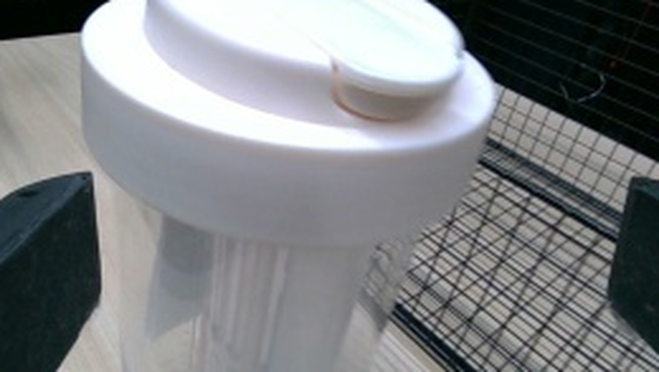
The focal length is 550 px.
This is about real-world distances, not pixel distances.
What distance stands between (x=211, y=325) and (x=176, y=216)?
3.0 centimetres

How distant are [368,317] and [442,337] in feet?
0.558

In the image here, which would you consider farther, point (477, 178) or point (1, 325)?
point (477, 178)

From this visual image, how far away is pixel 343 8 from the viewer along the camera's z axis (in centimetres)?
10.5

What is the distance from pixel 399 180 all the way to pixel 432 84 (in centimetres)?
1.7

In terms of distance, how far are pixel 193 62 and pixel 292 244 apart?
0.035m

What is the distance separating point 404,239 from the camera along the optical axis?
102mm

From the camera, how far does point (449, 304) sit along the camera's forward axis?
11.88 inches

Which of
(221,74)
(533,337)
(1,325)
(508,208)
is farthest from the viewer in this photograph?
(508,208)

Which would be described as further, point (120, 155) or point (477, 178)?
point (477, 178)

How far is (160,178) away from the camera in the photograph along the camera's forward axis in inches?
3.55

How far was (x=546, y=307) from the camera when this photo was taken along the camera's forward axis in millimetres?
314

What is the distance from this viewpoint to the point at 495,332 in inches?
11.44

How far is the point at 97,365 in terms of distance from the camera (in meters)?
0.230

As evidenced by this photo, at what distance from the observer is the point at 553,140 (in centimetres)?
48.8

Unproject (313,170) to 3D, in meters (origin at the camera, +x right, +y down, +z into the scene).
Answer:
(-0.003, -0.002, 0.085)

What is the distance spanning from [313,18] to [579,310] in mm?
280

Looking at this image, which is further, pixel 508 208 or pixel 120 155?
pixel 508 208

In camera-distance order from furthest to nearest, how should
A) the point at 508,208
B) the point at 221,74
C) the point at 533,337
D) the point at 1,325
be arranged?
the point at 508,208
the point at 533,337
the point at 221,74
the point at 1,325

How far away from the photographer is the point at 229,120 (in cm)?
8.5

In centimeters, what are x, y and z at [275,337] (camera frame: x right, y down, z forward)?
(-1.1, 3.1, 11.3)

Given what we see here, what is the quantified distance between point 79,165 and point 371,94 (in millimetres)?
295

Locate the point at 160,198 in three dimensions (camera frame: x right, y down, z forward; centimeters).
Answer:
(-2.9, 0.2, 9.2)
